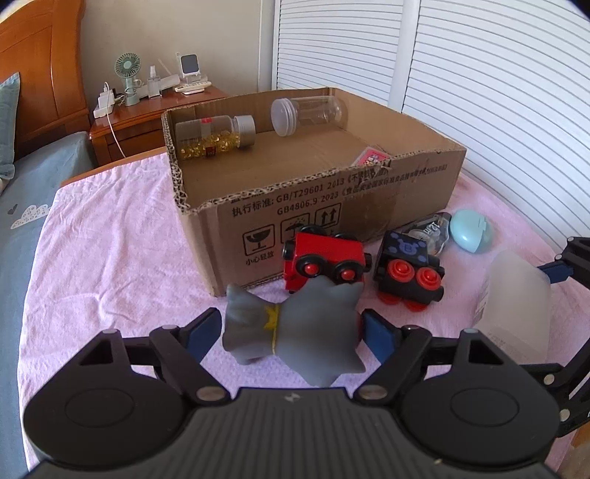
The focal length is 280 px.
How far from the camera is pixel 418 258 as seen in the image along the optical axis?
18.3cm

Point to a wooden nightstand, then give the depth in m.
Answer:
[147, 114], 0.685 m

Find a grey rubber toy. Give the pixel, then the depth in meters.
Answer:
[295,332], 0.125 meters

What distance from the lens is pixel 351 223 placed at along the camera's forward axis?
0.646ft

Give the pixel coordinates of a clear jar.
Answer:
(308, 112)

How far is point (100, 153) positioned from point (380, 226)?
85.3 centimetres

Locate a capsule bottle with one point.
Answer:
(215, 136)

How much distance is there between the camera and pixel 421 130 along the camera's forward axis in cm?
25.5

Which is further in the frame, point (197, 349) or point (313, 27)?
point (313, 27)

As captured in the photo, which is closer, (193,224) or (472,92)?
(193,224)

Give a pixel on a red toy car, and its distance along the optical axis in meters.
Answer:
(324, 262), 0.152 meters

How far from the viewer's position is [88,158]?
25.12 inches

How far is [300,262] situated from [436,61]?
0.614 m

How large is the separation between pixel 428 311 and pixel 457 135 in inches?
20.03

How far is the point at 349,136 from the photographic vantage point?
1.196 feet

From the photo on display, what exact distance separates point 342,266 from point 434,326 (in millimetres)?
90

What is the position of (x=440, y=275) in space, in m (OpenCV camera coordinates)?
(0.107, 0.020, 0.177)

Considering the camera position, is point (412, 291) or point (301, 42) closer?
point (412, 291)

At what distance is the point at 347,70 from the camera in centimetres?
74.5

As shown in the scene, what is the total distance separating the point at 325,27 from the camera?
2.378ft

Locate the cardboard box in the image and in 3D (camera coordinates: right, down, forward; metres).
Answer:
(332,210), at (0.027, -0.024, 0.178)

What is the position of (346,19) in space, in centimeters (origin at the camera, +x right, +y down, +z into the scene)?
(17.2, -72.0, 63.2)

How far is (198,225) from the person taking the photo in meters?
0.136
